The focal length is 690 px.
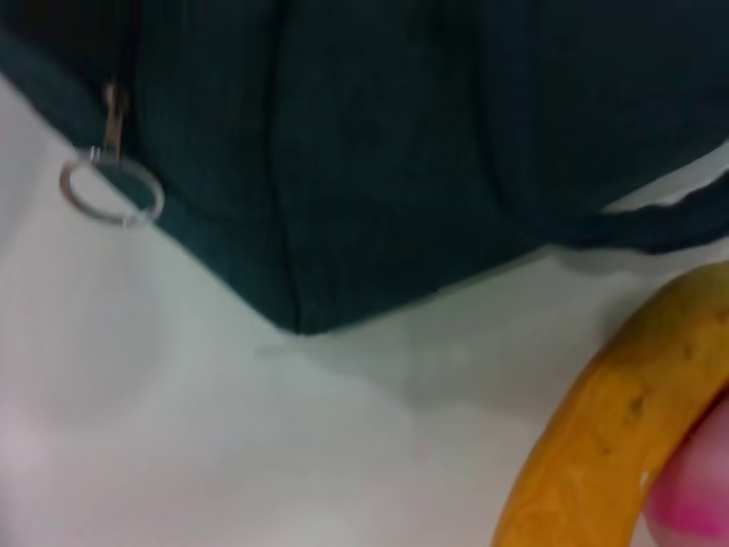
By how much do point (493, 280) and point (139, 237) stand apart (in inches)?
5.80

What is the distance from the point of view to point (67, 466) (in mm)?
263

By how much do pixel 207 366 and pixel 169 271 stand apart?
0.044 m

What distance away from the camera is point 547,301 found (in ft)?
0.867

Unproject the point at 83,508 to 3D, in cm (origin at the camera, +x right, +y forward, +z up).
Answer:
(-10.7, 25.8, -8.6)

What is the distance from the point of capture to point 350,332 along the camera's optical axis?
0.888ft

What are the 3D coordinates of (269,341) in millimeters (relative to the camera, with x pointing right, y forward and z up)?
(-41, 272, -26)

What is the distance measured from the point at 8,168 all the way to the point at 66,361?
0.094 meters

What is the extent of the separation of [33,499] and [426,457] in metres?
0.148

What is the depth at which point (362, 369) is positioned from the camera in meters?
0.265

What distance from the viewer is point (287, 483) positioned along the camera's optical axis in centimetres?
25.5

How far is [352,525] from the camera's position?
248 mm

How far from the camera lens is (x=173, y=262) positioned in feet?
0.934

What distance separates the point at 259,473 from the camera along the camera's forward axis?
257mm

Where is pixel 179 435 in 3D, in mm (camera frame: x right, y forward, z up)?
(-73, 263, -61)

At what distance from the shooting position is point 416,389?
0.857ft

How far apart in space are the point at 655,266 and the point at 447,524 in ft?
0.411

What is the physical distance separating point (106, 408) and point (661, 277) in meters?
0.219
